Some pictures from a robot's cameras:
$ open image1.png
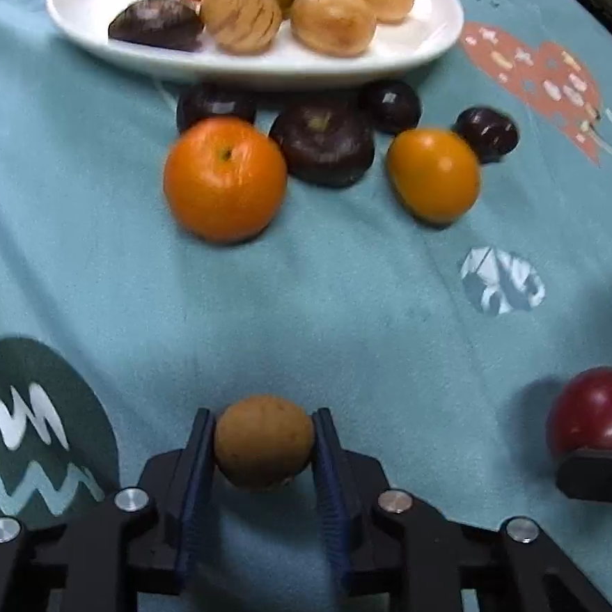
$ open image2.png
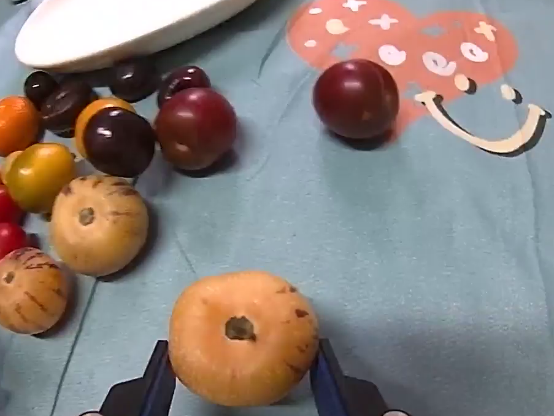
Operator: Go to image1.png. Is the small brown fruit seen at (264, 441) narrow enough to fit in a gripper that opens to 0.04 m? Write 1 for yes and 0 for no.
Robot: 1
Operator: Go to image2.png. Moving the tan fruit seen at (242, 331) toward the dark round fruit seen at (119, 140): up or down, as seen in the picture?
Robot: up
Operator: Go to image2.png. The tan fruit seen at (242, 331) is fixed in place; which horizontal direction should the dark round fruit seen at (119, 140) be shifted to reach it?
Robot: right
